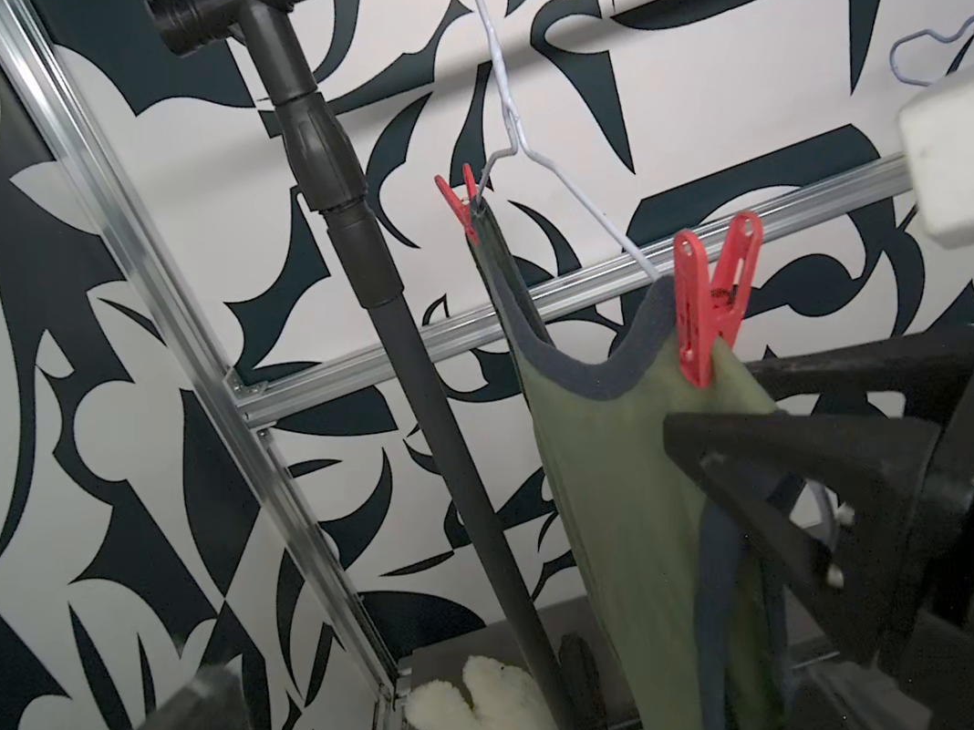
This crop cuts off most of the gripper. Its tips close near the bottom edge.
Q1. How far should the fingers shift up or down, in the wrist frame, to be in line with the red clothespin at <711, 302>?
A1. Move 1.4 cm up.

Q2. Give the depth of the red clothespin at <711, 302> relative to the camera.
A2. About 19.6 cm.

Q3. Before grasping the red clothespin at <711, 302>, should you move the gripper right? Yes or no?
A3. yes

